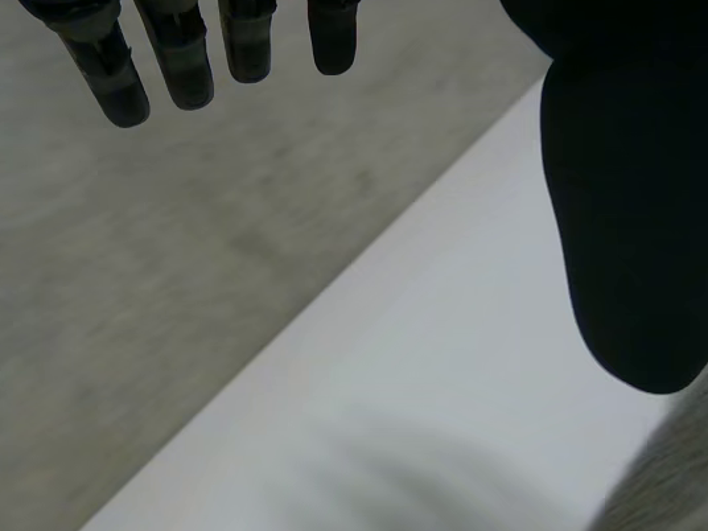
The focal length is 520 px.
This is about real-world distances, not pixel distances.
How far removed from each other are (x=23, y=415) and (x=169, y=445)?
143 millimetres

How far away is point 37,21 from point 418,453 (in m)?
0.54

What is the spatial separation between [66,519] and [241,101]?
48.6 cm

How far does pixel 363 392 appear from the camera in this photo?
1.290ft

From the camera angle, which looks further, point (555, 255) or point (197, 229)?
point (197, 229)

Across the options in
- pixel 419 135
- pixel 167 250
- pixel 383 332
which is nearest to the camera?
pixel 383 332

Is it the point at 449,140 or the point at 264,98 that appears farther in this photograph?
the point at 449,140

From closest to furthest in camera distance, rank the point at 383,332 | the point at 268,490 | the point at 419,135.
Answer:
1. the point at 268,490
2. the point at 383,332
3. the point at 419,135

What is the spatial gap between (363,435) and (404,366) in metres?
0.06

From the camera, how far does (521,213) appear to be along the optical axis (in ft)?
1.59

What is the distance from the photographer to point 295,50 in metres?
0.66

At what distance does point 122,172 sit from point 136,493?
0.33 meters

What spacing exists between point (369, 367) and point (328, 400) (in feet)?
0.14

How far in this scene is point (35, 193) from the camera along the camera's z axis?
1.657 feet

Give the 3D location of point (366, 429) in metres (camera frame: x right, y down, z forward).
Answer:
(0.009, 0.113, 0.354)

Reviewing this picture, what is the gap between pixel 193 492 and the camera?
1.430ft

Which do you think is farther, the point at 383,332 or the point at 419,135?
the point at 419,135

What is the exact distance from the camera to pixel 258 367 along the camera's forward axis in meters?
0.58

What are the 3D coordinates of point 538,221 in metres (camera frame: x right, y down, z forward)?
(0.160, -0.038, 0.451)

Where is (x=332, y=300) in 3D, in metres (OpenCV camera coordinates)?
(-0.025, 0.041, 0.609)

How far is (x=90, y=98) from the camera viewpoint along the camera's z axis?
0.53 metres

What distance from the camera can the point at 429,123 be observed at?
0.76 metres

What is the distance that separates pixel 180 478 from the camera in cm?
47.2
